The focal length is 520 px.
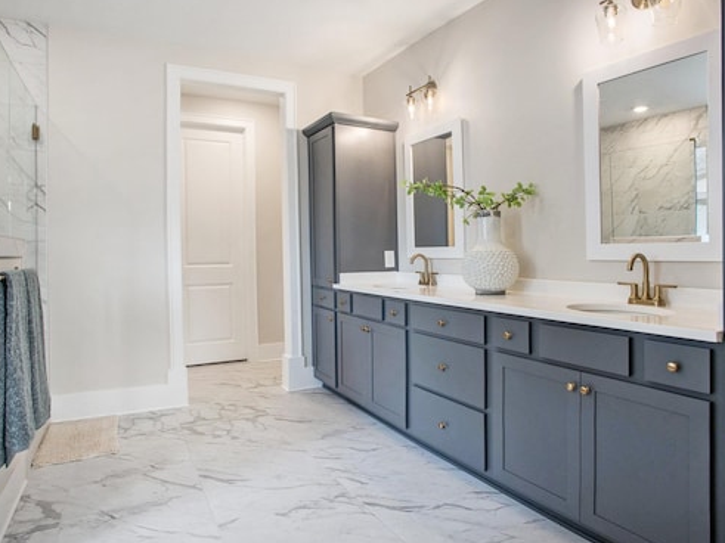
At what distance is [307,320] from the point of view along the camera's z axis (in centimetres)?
412

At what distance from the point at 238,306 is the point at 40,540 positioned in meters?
3.30

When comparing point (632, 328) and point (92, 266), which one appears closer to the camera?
point (632, 328)

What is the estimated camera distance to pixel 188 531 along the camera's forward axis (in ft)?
6.57

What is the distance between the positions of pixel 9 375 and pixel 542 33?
283cm

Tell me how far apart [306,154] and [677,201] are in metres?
2.75

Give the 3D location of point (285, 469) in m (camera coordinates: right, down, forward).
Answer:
(-0.38, 0.98, 2.57)

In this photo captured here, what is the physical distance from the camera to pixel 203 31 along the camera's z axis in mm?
3485

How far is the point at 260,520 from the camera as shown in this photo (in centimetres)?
208

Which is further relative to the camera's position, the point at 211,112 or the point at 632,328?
the point at 211,112

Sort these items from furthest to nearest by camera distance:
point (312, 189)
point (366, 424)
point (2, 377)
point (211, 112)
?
point (211, 112)
point (312, 189)
point (366, 424)
point (2, 377)

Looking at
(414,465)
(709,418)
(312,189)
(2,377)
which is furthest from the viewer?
(312,189)

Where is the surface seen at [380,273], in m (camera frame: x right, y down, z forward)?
(0.13, 0.01, 3.85)

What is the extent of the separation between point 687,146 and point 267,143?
3961mm

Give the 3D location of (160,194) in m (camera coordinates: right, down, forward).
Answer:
(-1.45, -0.56, 3.66)

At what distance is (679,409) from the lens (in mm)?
1541

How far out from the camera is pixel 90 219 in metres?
3.48

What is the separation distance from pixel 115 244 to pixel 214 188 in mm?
1639

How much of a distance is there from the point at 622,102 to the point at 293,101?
2576mm

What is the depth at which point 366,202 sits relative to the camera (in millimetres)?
3807

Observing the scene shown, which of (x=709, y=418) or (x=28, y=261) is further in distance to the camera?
(x=28, y=261)

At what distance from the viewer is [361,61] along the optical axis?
159 inches

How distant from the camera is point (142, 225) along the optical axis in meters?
3.61
